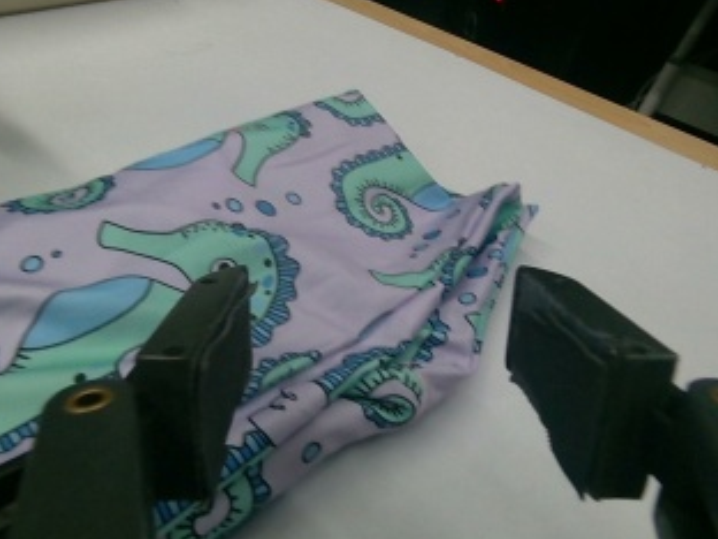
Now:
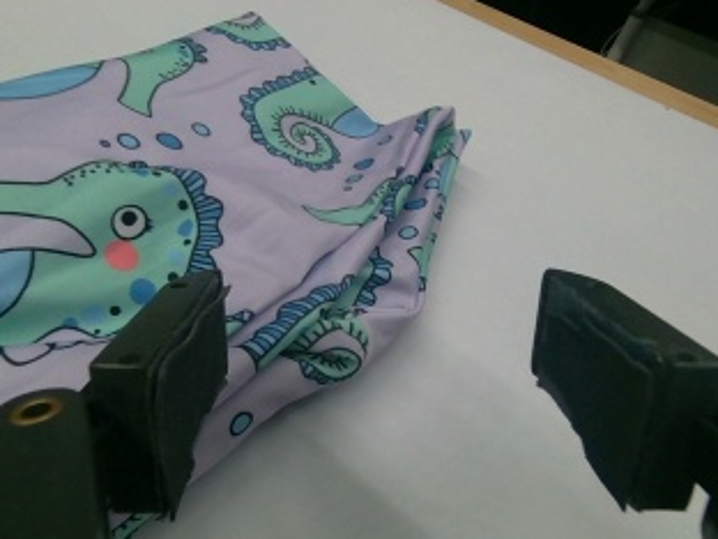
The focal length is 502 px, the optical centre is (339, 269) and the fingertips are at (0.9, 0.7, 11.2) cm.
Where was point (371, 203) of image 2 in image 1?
[432, 270]
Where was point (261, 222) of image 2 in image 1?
[330, 282]
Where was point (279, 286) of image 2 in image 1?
[342, 337]
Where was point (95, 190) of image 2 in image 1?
[202, 243]
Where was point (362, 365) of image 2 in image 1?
[416, 413]
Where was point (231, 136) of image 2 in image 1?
[318, 205]
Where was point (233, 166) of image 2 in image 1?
[314, 233]
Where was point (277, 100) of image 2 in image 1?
[364, 172]
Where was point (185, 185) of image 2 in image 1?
[271, 247]
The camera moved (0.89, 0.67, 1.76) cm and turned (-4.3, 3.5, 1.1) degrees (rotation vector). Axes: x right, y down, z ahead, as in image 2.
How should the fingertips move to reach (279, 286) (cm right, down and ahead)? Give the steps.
In image 1: (342, 337)
Lens distortion: small
Corrected for the turn = (342, 337) rotated by (4.3, -3.5, -1.1) degrees = (312, 299)
Disparity in x = 312 − 279 = 33 px
Pixels from centre = 312 − 339 = -27 px
Depth = (focal length × move right − pixels from centre × move ahead) / disparity = (502 × 0.89 − (-27) × 1.76) / 33 = (446.78 − (-47.52)) / 33 = 494.3 / 33 = 15.0 cm
Right of the camera = (x − centre x) × depth / focal length = (279 − 339) × 15.0 / 502 = -1.8 cm
Down from the camera = (y − centre y) × depth / focal length = (286 − 269) × 15.0 / 502 = 0.5 cm
From the fingertips = (right, down, depth) − fingertips = (-1.8, 0.5, 15.0) − (0.9, 0.7, 11.2) = (-2.7, -0.2, 3.8) cm
Would closing now pinch that exact spot? no
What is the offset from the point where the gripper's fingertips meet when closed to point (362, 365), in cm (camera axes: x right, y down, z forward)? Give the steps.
In image 1: (416, 413)
Lens distortion: small
Corrected for the turn = (416, 413) rotated by (4.3, -3.5, -1.1) degrees = (386, 371)
Disparity in x = 386 − 362 = 24 px
Pixels from centre = 386 − 339 = 47 px
Depth = (focal length × move right − pixels from centre × move ahead) / disparity = (502 × 0.89 − 47 × 1.76) / 24 = (446.78 − 82.72) / 24 = 364.06 / 24 = 15.2 cm
Right of the camera = (x − centre x) × depth / focal length = (362 − 339) × 15.2 / 502 = 0.7 cm
Down from the camera = (y − centre y) × depth / focal length = (365 − 269) × 15.2 / 502 = 2.9 cm
From the fingertips = (right, down, depth) − fingertips = (0.7, 2.9, 15.2) − (0.9, 0.7, 11.2) = (-0.2, 2.2, 4.0) cm
Would closing now pinch that exact spot? no
